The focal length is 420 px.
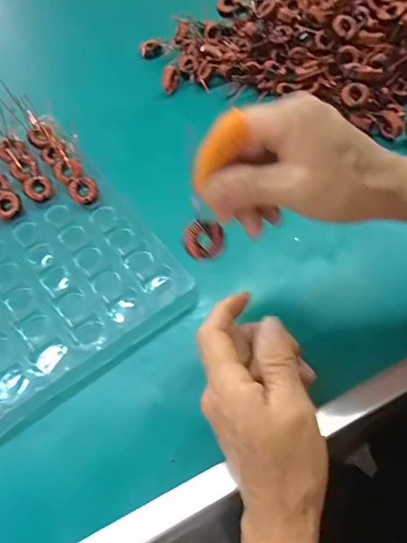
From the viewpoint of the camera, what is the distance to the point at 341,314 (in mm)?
378

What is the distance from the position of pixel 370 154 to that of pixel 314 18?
0.327 metres

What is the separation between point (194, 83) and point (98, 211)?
20.6 centimetres

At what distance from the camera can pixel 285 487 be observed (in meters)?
0.229

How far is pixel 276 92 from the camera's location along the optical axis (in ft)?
1.558

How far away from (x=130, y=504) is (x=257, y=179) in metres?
0.230

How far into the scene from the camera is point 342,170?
23.0cm

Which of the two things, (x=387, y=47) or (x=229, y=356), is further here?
(x=387, y=47)

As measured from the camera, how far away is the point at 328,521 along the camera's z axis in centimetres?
42.8

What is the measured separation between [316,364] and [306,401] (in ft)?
0.506

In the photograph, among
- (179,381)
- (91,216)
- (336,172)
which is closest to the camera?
(336,172)

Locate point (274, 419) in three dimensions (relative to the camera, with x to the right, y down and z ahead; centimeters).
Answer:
(3.9, 8.1, 23.1)

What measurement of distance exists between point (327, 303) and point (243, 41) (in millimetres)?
330

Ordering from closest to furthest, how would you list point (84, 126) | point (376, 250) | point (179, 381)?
point (179, 381), point (376, 250), point (84, 126)

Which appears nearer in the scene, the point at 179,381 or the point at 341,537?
the point at 179,381

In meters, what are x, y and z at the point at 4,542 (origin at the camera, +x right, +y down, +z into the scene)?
(-0.130, 0.176, 0.276)

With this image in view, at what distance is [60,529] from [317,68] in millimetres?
466

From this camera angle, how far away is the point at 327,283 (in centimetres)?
37.6

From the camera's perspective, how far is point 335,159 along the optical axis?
22.9 cm

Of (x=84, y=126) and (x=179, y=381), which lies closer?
(x=179, y=381)

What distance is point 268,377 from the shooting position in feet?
0.811

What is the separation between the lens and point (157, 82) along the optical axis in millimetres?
518

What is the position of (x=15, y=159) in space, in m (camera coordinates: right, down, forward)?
(-0.190, -0.113, 0.429)
